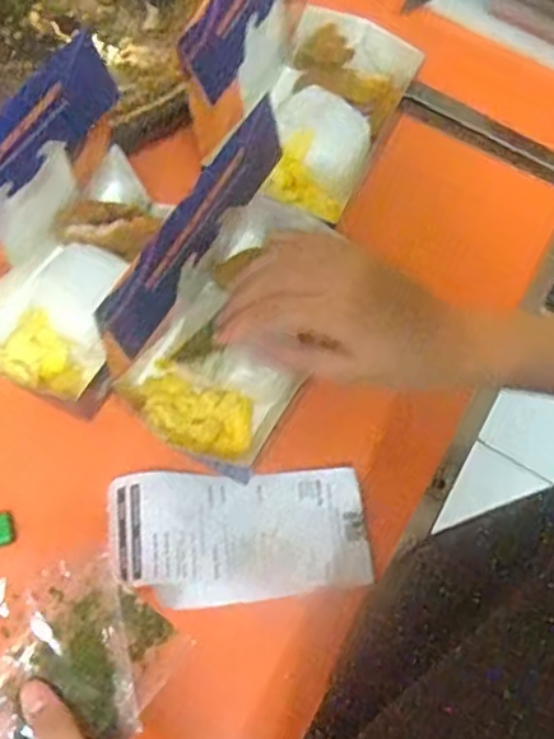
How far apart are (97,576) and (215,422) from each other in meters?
0.17

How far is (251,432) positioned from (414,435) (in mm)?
113

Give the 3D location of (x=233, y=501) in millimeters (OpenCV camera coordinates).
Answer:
(-30, 91, 511)

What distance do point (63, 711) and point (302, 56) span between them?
0.54m

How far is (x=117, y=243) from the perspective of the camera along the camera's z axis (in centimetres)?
53.1

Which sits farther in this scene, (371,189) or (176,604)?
(371,189)

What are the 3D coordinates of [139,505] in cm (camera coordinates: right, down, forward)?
(-9.3, 9.2, 49.7)

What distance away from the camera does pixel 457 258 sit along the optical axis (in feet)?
2.38

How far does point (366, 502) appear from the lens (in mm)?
518

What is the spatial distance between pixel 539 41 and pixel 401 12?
0.13 m

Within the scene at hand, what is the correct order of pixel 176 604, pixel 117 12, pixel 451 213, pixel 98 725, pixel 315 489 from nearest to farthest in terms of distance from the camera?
pixel 98 725, pixel 176 604, pixel 315 489, pixel 117 12, pixel 451 213

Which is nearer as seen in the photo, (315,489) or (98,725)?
(98,725)

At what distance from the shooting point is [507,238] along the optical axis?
0.70 metres

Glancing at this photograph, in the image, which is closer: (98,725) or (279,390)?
(98,725)

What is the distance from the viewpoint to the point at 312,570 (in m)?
0.50

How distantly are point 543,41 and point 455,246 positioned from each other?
196 millimetres

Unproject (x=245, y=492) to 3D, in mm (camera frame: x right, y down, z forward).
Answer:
(-23, 86, 516)

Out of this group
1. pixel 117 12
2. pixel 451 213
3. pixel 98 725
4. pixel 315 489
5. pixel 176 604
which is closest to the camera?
pixel 98 725

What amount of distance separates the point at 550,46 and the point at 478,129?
0.12 m

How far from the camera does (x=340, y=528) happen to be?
513 millimetres

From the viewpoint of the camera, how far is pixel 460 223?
70.7 centimetres

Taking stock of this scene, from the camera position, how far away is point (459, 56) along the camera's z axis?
2.440ft

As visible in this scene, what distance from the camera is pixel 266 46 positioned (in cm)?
63.6
